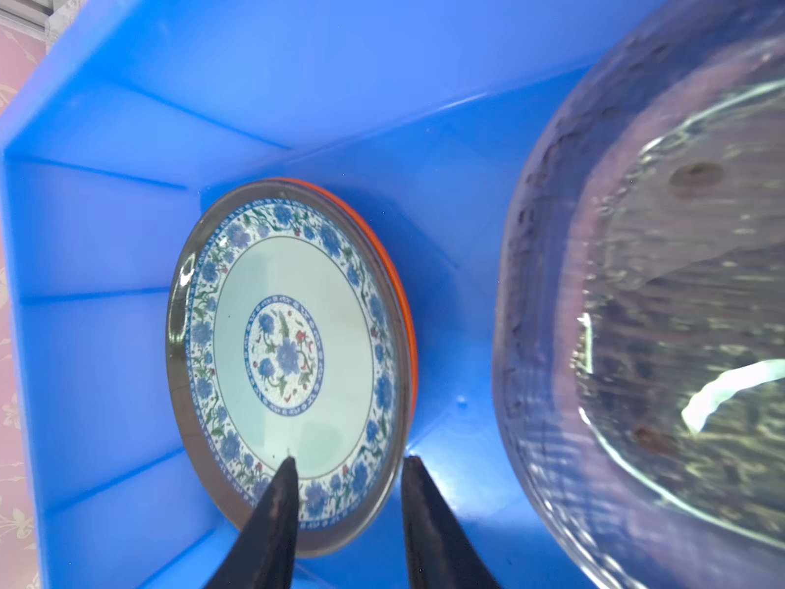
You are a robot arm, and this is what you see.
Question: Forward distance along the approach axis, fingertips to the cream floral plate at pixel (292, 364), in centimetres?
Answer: 6.3

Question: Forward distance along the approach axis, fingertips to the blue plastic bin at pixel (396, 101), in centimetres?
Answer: 6.9

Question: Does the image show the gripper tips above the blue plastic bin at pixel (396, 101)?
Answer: no

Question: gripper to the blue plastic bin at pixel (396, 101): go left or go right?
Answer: right

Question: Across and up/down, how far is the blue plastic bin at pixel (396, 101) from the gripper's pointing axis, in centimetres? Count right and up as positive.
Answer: 1.9, 9.0

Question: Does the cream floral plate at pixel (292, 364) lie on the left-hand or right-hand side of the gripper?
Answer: left

